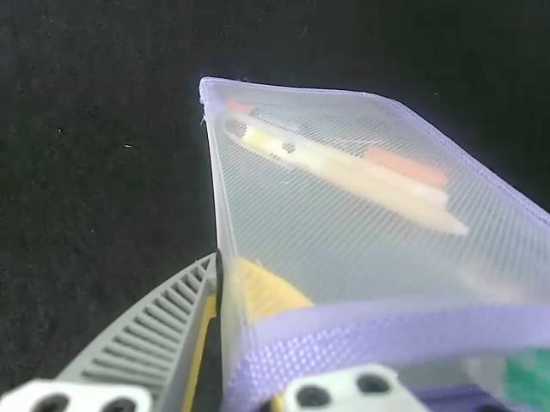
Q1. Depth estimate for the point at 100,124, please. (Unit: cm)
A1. 25.2

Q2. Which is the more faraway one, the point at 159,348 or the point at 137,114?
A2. point at 137,114

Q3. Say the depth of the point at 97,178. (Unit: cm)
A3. 25.2

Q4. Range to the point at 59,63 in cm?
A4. 25.1

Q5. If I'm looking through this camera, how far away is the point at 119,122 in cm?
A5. 25.1

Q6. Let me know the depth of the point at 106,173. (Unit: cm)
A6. 25.2

